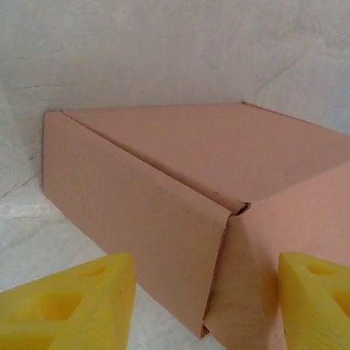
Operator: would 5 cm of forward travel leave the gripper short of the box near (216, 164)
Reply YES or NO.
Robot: NO
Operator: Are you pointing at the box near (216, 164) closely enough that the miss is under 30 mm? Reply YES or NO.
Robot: YES
